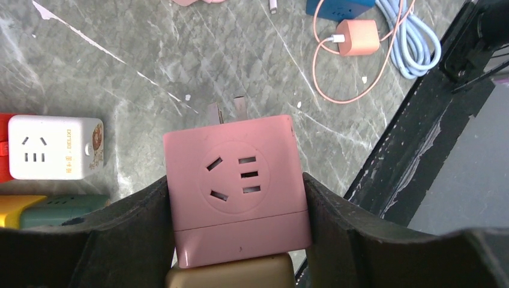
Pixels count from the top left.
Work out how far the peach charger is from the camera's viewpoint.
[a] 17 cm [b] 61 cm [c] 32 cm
c
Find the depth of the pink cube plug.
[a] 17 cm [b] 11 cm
b
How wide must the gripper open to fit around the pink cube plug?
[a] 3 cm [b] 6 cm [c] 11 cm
b
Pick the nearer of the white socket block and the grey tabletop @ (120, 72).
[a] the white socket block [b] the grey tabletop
a
